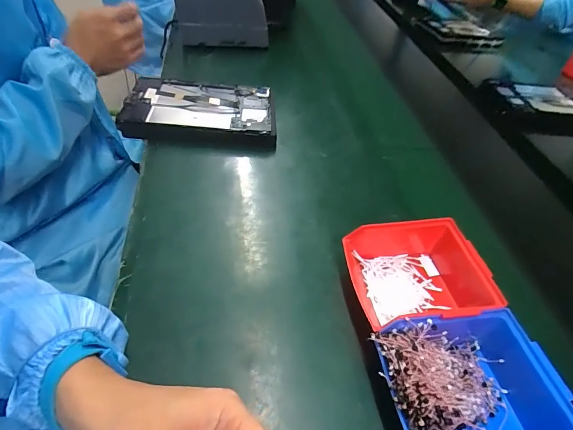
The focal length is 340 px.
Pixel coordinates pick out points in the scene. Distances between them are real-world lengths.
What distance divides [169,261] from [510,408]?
1.248 feet

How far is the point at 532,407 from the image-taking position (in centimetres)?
31.8

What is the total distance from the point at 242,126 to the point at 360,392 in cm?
41.7

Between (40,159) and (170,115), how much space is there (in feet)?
0.645

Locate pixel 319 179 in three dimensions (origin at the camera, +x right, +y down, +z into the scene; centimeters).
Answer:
(5.0, -5.4, 52.4)

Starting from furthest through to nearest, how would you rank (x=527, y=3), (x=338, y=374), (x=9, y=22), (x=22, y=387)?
1. (x=527, y=3)
2. (x=9, y=22)
3. (x=338, y=374)
4. (x=22, y=387)

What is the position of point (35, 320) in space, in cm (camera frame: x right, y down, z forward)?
(-18.5, 7.8, 25.3)

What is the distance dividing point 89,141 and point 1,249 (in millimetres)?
343

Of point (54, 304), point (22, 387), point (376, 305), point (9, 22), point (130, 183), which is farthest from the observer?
point (130, 183)

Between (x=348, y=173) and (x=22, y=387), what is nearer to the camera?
(x=22, y=387)

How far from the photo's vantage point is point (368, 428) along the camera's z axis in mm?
309

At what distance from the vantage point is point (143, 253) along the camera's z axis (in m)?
0.406

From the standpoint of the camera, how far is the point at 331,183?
0.513 metres

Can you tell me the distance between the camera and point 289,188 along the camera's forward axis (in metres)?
0.507

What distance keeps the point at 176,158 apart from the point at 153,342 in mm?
294

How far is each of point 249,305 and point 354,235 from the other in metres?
0.142

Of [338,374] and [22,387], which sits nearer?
[22,387]

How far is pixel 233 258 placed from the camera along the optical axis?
419mm

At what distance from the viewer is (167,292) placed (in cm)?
37.8

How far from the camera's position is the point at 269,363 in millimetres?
337

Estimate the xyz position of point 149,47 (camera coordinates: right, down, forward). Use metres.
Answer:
(-0.611, -0.745, 1.533)

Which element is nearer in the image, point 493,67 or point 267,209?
point 267,209

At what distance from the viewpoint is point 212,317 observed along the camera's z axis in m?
0.363
